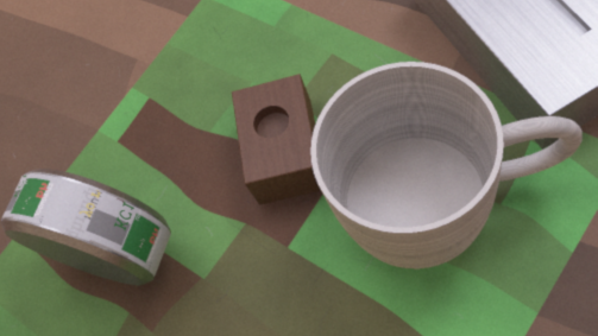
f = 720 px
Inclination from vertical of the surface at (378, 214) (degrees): 90 degrees
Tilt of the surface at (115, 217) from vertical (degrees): 43 degrees
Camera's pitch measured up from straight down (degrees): 28 degrees
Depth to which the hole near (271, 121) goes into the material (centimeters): 0.9 centimeters
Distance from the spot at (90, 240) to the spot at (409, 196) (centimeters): 17.1 centimeters
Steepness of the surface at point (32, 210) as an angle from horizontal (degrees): 8 degrees
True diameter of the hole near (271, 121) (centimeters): 2.1 centimeters
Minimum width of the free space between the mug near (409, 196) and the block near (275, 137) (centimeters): 0.7 centimeters
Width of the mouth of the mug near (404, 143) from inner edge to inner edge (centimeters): 8.4 centimeters
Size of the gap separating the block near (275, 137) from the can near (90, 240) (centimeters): 4.7 centimeters
